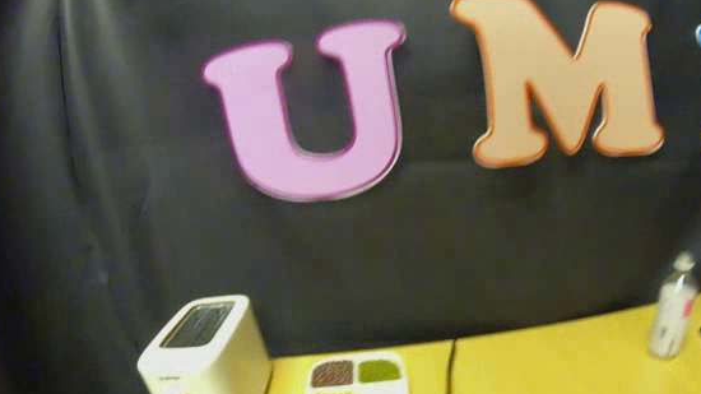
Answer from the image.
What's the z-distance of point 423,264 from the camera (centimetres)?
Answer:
It's about 61.5 centimetres away.
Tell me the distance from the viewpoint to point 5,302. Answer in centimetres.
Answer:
It's 51.0 centimetres away.
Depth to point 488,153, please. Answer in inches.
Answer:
Around 21.8 inches.
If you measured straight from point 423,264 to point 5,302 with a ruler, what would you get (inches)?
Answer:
Looks like 29.2 inches.
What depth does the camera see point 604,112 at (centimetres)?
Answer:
Estimated at 51.3 centimetres.
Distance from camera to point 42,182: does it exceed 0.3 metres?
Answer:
yes
